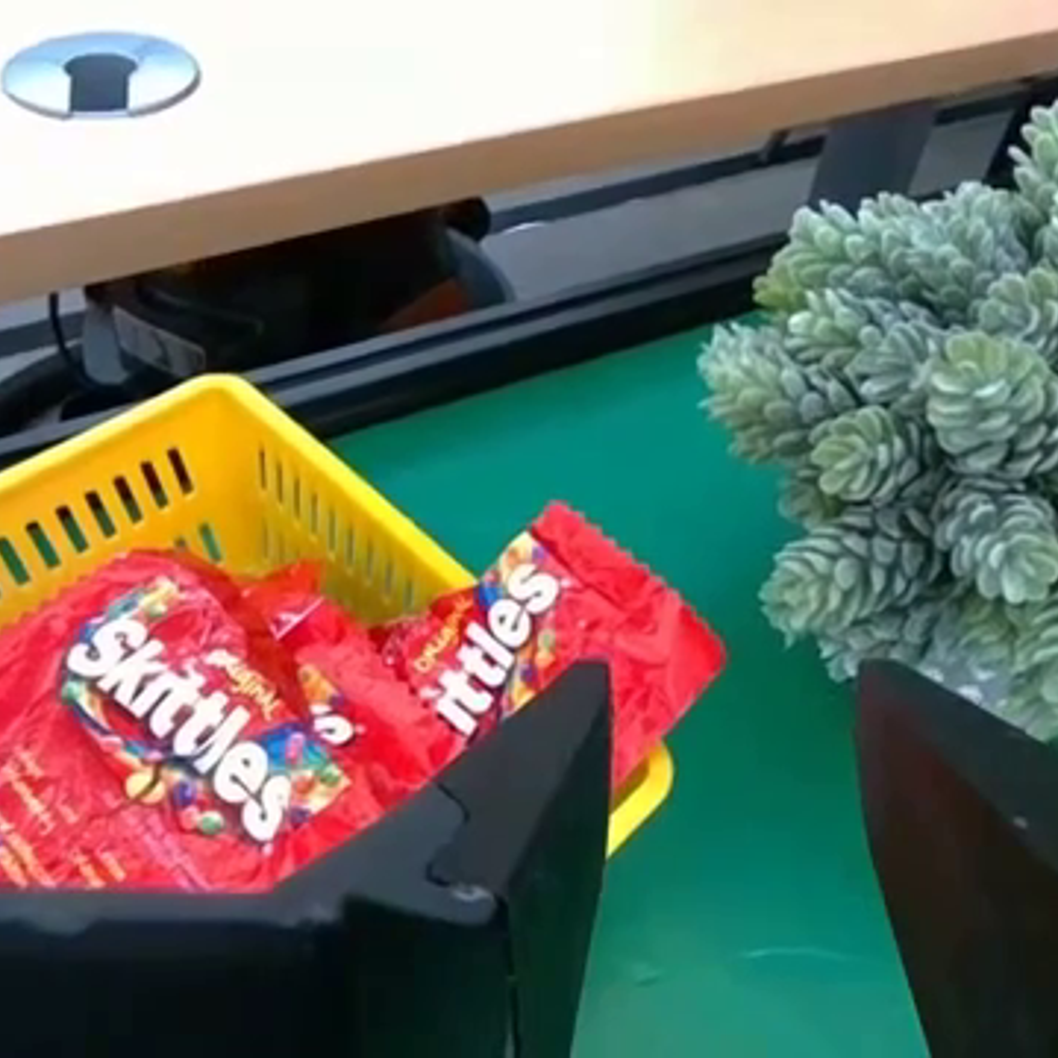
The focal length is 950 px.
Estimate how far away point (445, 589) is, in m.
0.205
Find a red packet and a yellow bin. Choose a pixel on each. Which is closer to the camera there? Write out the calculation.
Red packet: pixel (565, 603), depth ≈ 19.0 cm
Yellow bin: pixel (201, 474), depth ≈ 24.3 cm
Compare the depths: 19.0 < 24.3
Closer to the camera: red packet
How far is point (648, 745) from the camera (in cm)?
18.3
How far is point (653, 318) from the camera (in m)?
0.354
